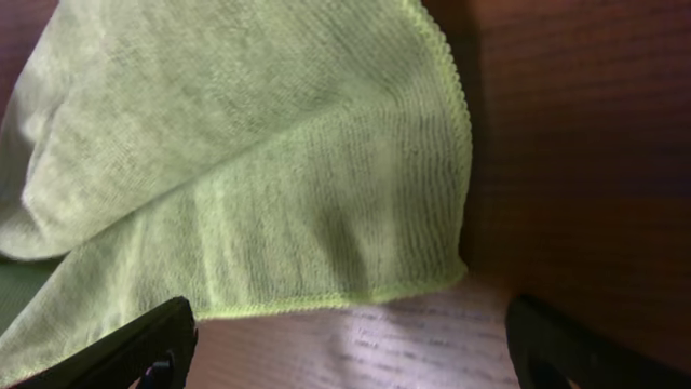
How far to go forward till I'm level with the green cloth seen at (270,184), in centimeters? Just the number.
4.3
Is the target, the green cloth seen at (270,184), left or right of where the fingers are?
left
